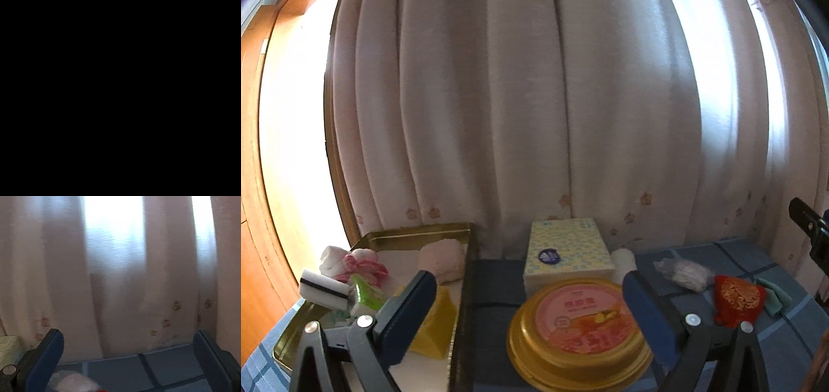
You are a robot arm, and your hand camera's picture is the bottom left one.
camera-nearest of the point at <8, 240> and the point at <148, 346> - The point at <8, 240>
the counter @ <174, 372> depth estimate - 27.3 centimetres
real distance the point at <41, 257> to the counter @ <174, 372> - 27.5 centimetres
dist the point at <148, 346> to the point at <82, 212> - 26.6 centimetres
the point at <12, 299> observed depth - 29.5 centimetres
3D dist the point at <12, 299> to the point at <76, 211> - 18.6 centimetres
